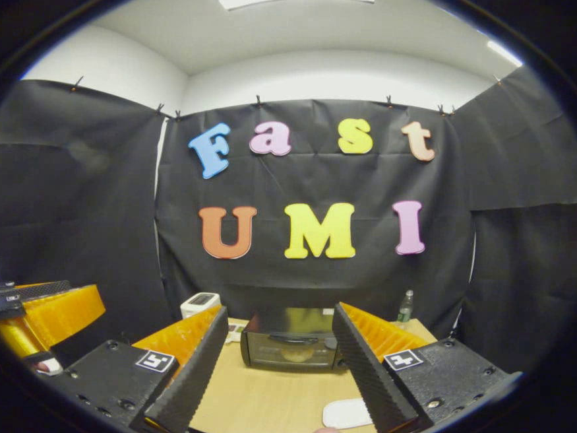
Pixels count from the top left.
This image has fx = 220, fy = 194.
Prompt: What's the range from the camera to the point at column 417, row 124, in centimeters?
Response: 108.5

Prompt: So how far away from us is the bottle at column 405, row 305 in this picture, in centimeters?
Response: 73.9

Prompt: I need the actual distance from the bottle at column 405, row 305 to the bar handle at column 289, row 339, not the on-screen one. Measure in centimeters.
Response: 56.7

